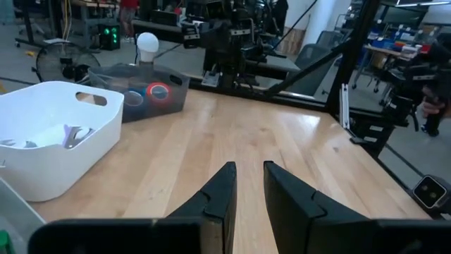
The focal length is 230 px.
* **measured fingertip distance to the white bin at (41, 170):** 25.1 centimeters
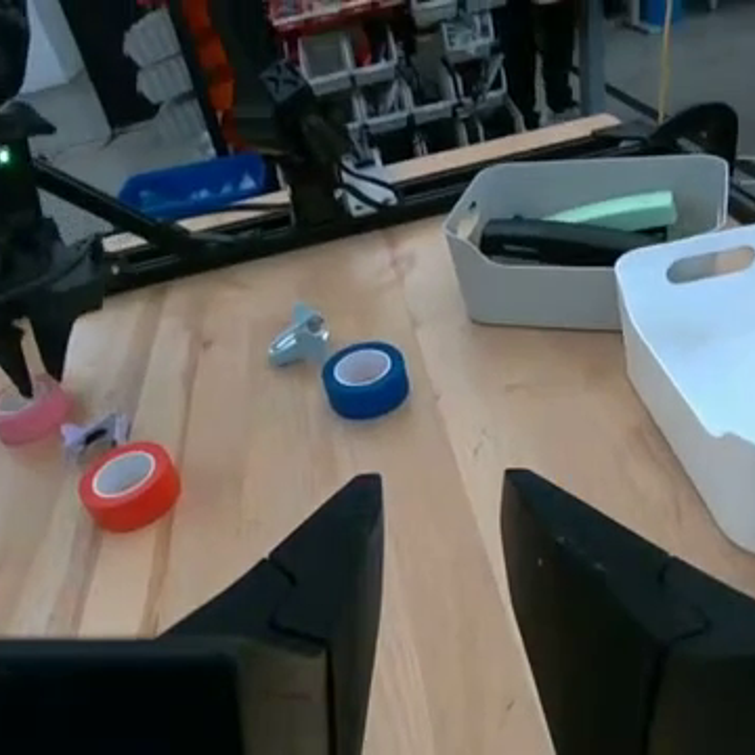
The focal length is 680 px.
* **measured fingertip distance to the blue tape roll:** 39.6 centimeters
